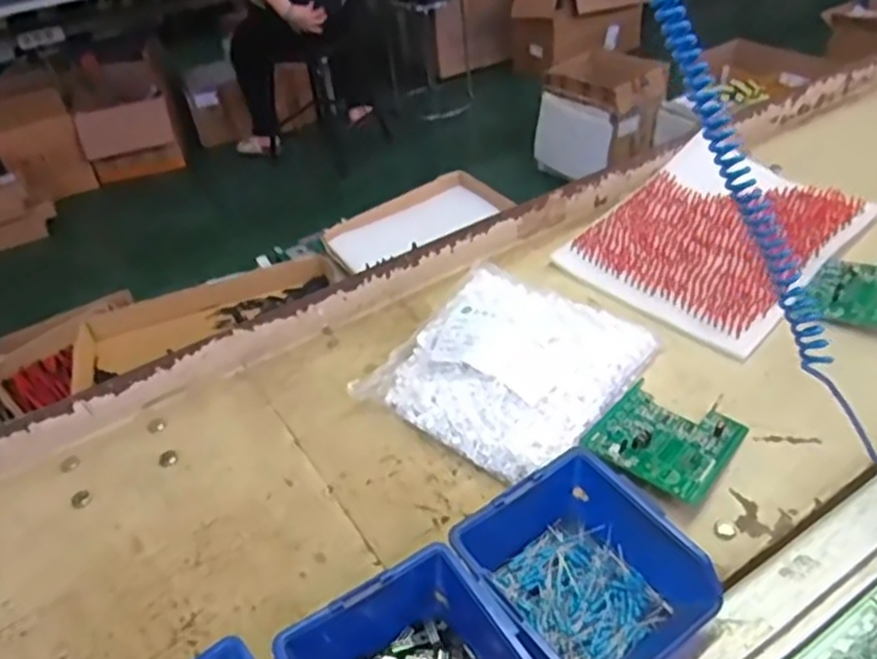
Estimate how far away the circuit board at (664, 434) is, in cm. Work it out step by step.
Opposite edges: (610, 407), (723, 469)
Actual span ≈ 10.2 cm
Span in the image = sqrt((723 - 610)^2 + (469 - 407)^2) = 129 px
Focal length ≈ 740 px
Distance = focal length * actual span / span in the image = 740 * 10.2 / 129 = 58.5 cm
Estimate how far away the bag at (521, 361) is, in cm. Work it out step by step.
Opposite edges: (348, 391), (657, 342)
Actual span ≈ 27.1 cm
Span in the image = sqrt((657 - 348)^2 + (391 - 342)^2) = 313 px
Distance = focal length * actual span / span in the image = 740 * 27.1 / 313 = 64.1 cm
